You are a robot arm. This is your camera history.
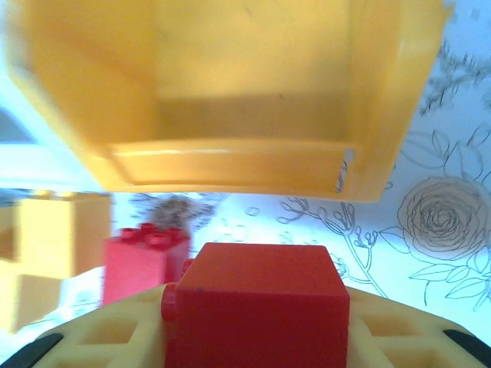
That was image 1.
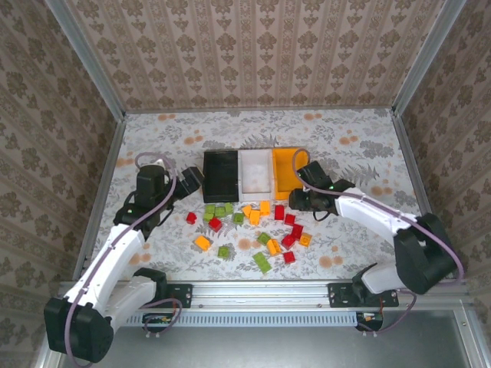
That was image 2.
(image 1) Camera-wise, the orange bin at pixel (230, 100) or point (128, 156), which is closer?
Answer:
point (128, 156)
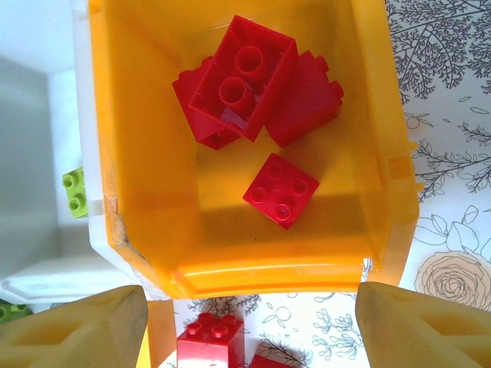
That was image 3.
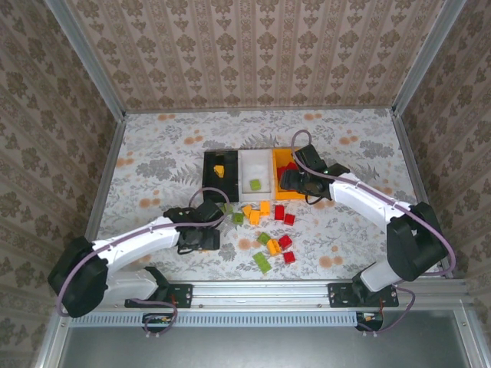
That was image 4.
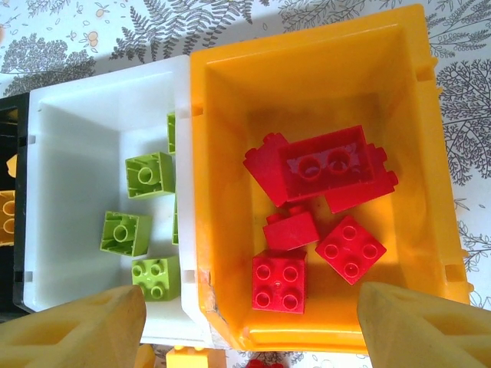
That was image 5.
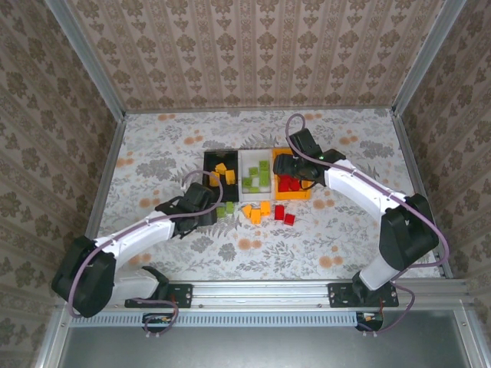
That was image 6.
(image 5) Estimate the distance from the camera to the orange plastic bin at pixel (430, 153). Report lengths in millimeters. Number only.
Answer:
131
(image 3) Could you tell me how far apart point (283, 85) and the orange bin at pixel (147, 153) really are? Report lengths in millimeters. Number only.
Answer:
75
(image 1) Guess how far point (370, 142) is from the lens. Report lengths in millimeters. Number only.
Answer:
92
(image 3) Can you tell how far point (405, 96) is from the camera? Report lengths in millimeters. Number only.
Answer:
171
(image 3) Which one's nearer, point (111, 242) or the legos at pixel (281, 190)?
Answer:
point (111, 242)
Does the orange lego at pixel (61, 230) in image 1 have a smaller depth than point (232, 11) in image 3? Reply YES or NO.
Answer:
YES
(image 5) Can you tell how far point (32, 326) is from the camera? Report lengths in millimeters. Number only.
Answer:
68
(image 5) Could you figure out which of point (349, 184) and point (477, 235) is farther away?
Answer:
point (477, 235)
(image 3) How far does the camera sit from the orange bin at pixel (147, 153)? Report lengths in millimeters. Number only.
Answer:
148
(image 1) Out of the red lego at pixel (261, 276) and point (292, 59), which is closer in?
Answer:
red lego at pixel (261, 276)
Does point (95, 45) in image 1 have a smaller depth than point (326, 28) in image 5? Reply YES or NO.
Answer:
YES
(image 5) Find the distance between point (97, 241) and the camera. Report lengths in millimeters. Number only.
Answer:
236
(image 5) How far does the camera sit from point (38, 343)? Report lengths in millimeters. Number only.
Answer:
67
